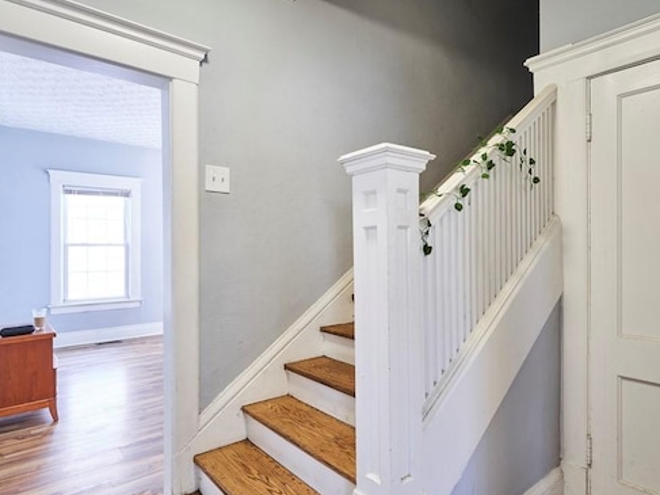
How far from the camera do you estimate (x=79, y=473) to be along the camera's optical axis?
7.36 feet

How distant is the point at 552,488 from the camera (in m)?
1.74

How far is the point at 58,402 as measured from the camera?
3.31 metres

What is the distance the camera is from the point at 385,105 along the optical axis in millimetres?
2504

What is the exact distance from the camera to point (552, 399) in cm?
179

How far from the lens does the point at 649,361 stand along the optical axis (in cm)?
159

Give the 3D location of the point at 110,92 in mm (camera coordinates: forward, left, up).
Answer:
(3665, 2018, 1420)

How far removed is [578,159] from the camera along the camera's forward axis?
179 centimetres

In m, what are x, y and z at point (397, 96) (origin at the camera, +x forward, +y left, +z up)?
(2.57, -0.43, 0.96)

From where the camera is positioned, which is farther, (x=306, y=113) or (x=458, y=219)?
(x=306, y=113)

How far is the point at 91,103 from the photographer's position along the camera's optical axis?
3954mm

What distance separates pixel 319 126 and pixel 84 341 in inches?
185

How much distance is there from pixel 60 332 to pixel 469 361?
5.29 metres

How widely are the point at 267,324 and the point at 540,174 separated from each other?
145 cm

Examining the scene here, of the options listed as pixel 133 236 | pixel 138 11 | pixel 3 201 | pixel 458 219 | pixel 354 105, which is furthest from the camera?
pixel 133 236

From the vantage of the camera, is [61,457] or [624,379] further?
[61,457]

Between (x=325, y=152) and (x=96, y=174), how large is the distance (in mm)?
4326

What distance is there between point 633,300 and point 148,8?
7.62 feet

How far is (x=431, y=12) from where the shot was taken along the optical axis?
2.80 metres

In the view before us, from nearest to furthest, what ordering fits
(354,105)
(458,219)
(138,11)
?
(458,219) → (138,11) → (354,105)

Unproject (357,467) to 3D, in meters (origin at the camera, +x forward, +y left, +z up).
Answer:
(1.23, -0.08, -0.66)

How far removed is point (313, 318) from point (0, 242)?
4.45 m

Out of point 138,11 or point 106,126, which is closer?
point 138,11
